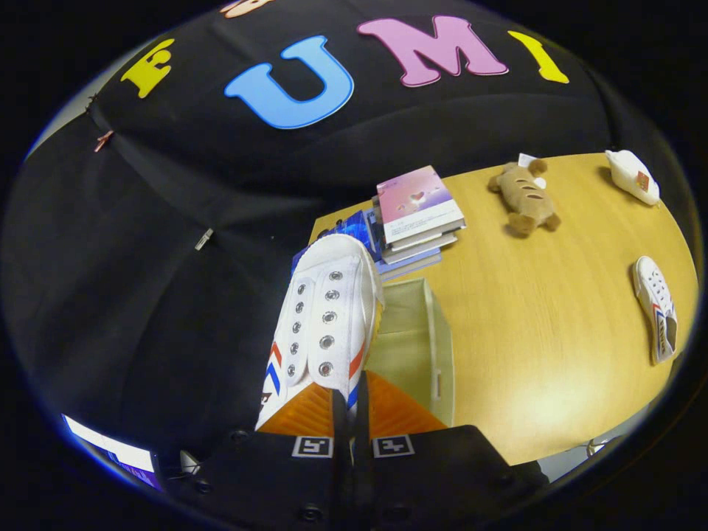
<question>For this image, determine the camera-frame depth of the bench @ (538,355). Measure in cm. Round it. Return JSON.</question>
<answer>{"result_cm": 28}</answer>
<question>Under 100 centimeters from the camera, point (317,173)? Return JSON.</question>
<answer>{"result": true}</answer>
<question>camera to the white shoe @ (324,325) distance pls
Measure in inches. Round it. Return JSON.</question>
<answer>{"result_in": 6}</answer>
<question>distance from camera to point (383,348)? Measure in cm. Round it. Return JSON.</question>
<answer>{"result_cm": 41}</answer>
